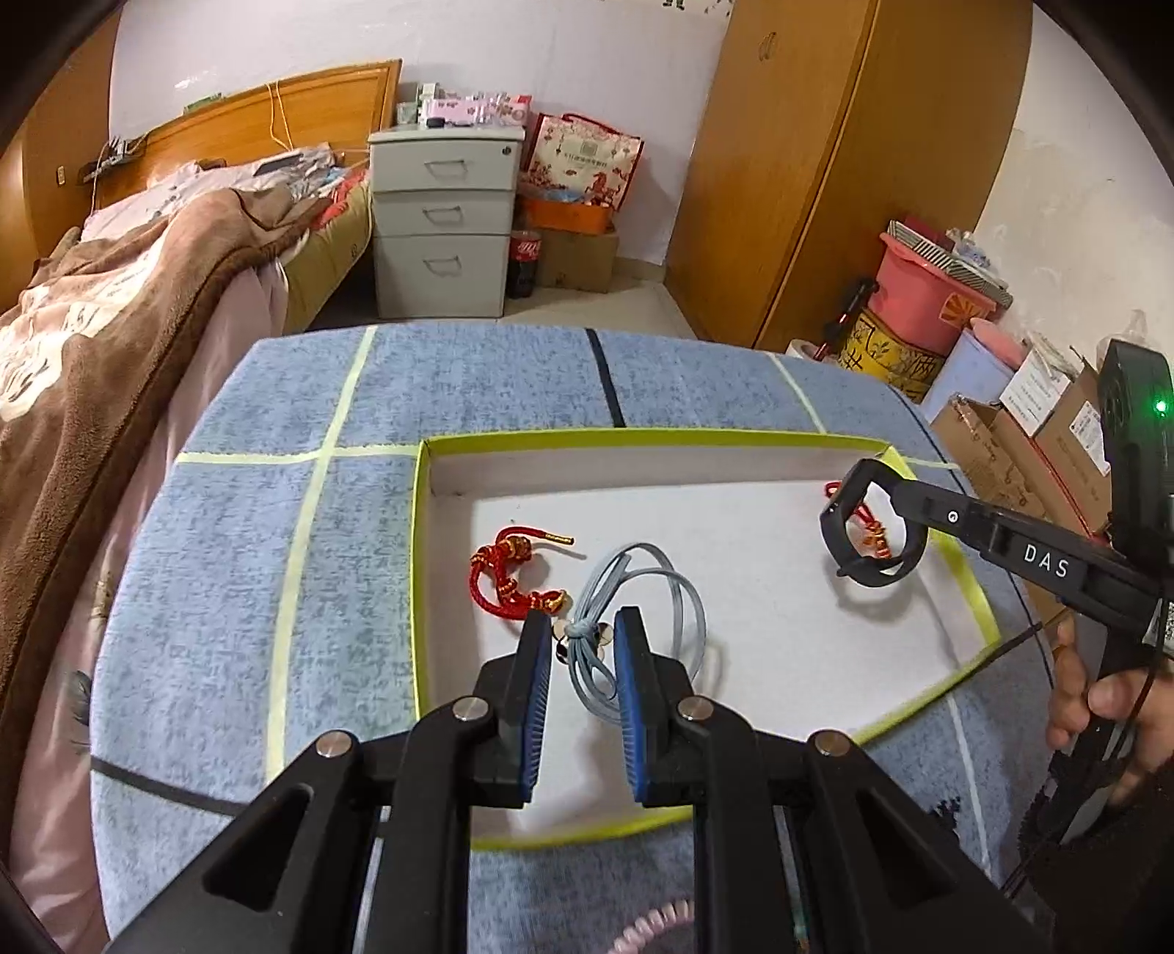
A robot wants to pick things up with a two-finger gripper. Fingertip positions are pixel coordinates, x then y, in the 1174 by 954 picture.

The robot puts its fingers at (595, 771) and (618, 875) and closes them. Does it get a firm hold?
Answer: Yes

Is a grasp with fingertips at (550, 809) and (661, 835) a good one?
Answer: No

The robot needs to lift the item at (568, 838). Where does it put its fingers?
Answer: [[563, 793], [577, 868]]

